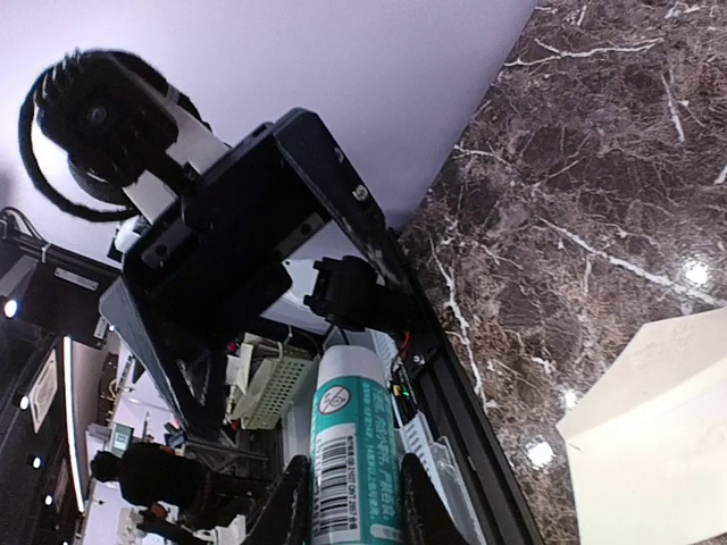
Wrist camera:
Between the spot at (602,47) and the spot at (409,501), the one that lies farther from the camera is the spot at (602,47).
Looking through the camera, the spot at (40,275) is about 691 millimetres away.
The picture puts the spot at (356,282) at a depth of 478 millimetres.
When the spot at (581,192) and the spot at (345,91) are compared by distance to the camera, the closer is the spot at (581,192).
